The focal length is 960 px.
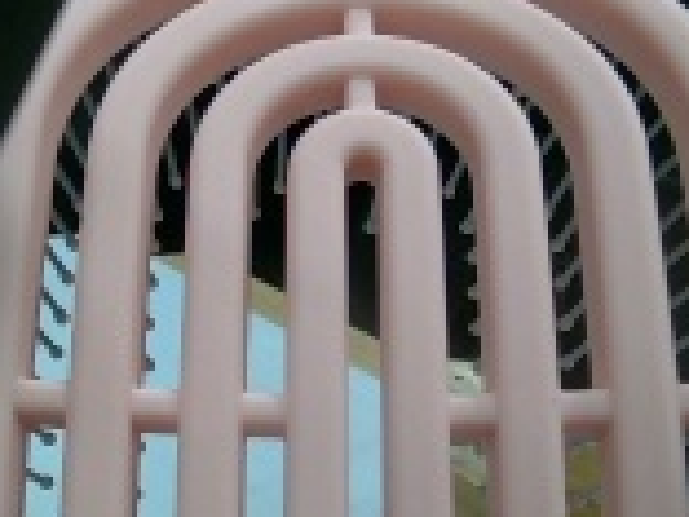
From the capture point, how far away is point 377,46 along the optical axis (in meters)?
0.092

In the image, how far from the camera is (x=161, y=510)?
345 millimetres

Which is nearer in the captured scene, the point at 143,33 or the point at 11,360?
the point at 11,360

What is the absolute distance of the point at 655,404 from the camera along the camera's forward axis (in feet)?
0.245

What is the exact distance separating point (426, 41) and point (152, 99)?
0.028 m

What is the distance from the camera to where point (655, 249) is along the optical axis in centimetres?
8.0

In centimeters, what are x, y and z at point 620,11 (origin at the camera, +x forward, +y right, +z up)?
(9.5, 2.6, 2.3)

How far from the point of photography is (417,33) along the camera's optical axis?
97 mm

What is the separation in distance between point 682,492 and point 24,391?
0.168 ft

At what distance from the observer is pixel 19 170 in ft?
0.281

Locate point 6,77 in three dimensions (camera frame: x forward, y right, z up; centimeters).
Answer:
(6.3, -2.2, 1.2)

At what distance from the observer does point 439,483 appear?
74mm

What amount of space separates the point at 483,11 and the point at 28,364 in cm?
5.3

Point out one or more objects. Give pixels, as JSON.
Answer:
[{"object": "brush", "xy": [377, 430]}]

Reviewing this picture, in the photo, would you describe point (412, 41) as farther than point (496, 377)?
Yes

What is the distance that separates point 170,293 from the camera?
56.0 cm
